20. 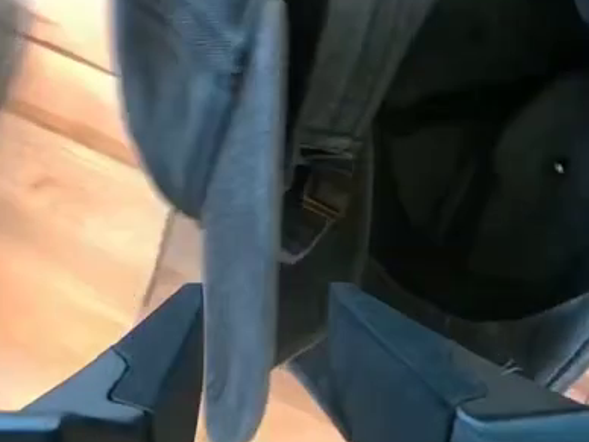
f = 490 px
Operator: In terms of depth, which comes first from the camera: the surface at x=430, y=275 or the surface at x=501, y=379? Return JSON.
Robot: {"answer": "surface at x=501, y=379"}
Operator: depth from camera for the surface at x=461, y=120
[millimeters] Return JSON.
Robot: {"answer_mm": 261}
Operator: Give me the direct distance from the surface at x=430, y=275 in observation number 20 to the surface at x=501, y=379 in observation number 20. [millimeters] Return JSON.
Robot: {"answer_mm": 194}
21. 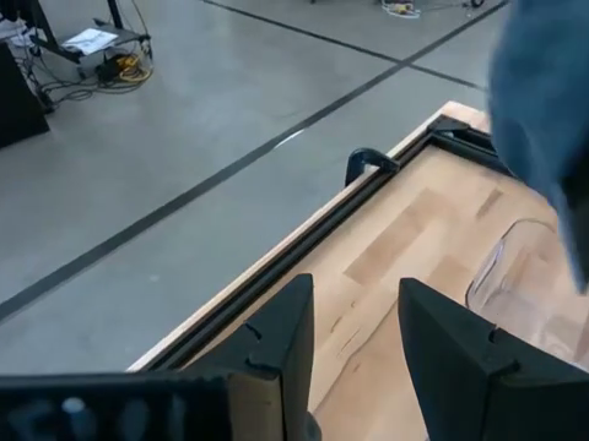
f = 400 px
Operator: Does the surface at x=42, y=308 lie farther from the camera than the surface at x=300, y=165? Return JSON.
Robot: {"answer": false}
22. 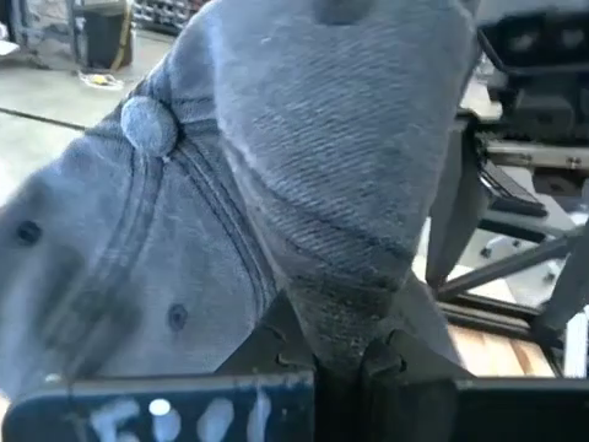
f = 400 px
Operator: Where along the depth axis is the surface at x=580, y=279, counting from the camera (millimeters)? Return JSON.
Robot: {"answer_mm": 165}
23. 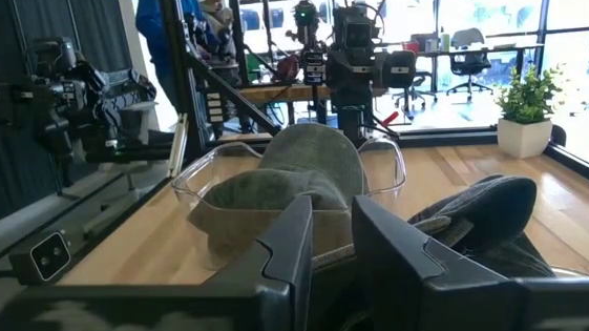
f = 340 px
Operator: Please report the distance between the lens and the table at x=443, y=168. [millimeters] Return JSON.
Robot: {"answer_mm": 629}
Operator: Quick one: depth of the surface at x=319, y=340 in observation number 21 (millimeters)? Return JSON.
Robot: {"answer_mm": 452}
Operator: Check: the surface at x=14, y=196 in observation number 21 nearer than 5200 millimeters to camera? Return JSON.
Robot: {"answer": true}
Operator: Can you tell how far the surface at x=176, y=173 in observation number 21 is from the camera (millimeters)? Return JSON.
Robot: {"answer_mm": 2289}
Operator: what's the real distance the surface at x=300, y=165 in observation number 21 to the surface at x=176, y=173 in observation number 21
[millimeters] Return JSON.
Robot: {"answer_mm": 704}
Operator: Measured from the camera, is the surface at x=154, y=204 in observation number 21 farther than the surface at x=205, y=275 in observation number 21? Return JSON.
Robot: {"answer": true}
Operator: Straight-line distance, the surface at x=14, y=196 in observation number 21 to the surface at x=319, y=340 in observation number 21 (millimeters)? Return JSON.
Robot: {"answer_mm": 2353}
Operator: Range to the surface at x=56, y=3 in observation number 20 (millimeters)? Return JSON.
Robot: {"answer_mm": 270}
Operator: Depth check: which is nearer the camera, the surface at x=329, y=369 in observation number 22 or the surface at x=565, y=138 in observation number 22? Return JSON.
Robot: {"answer": "surface at x=329, y=369 in observation number 22"}
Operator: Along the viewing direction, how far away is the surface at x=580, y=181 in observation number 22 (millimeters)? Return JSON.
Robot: {"answer_mm": 190}
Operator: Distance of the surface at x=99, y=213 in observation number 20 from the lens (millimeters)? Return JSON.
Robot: {"answer_mm": 280}
